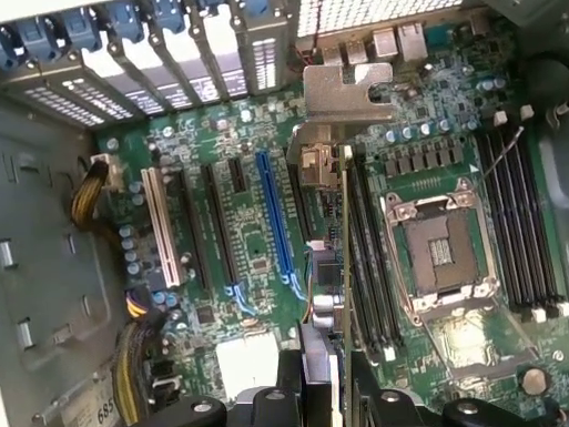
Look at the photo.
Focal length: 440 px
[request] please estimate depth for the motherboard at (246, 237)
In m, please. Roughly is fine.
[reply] Approximately 0.32 m.
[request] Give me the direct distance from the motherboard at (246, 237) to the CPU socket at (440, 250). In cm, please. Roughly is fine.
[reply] Approximately 15 cm.
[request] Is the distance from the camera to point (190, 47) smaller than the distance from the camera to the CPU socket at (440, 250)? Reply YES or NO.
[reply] YES.
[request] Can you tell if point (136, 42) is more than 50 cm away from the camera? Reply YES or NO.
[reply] NO.
